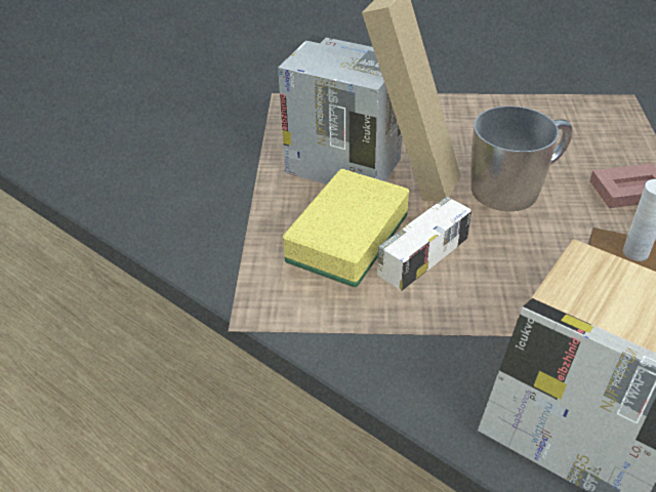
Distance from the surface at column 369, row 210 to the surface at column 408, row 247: 6.2 cm
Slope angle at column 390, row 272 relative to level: 90 deg
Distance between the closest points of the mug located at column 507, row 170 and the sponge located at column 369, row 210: 6.9 cm
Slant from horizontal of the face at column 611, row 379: 69 deg
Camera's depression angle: 42 deg
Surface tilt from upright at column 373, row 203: 90 deg
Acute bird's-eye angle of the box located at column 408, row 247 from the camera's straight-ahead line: 46 deg
